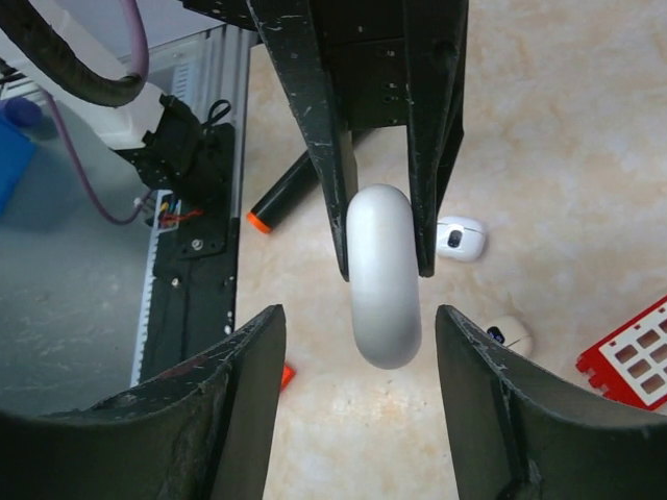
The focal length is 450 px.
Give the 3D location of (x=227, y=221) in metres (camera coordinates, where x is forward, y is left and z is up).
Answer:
(0.583, 0.132, 0.036)

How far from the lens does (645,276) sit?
1.283 feet

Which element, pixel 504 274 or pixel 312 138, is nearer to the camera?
pixel 312 138

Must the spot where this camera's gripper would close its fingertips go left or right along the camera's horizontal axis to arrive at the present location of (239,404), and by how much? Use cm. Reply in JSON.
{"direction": "left", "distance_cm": 2.8}

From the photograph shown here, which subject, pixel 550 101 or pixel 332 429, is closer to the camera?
pixel 332 429

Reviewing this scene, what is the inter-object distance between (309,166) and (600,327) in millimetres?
356

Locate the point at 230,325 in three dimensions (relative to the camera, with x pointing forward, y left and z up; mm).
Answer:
(532, 117, -87)

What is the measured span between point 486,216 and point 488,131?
108 mm

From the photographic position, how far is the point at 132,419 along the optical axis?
0.062 metres

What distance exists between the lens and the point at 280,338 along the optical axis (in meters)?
0.135

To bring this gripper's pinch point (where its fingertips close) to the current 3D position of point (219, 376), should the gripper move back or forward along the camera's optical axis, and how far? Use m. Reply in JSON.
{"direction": "back", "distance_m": 0.059}

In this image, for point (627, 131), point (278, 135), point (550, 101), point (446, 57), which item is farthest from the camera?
point (278, 135)

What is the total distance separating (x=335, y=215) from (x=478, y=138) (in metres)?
0.393

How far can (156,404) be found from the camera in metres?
0.074

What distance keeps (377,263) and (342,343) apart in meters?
0.343

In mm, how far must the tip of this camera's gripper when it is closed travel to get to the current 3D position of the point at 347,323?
338

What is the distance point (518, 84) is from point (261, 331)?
1.675ft

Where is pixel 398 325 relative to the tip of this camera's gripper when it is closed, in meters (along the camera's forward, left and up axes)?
(-0.004, -0.012, -0.003)

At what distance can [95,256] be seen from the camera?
64.7cm

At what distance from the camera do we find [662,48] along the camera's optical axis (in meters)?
0.466

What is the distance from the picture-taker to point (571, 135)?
46.7cm

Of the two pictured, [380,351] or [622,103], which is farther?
[622,103]

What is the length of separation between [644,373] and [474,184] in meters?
0.246

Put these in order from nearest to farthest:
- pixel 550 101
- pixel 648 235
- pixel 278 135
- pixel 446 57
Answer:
pixel 446 57 < pixel 648 235 < pixel 550 101 < pixel 278 135

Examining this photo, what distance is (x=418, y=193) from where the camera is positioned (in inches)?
6.43

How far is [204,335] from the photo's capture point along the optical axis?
53.6 centimetres

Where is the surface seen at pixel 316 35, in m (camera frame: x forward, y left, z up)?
(0.150, 0.005, 0.071)
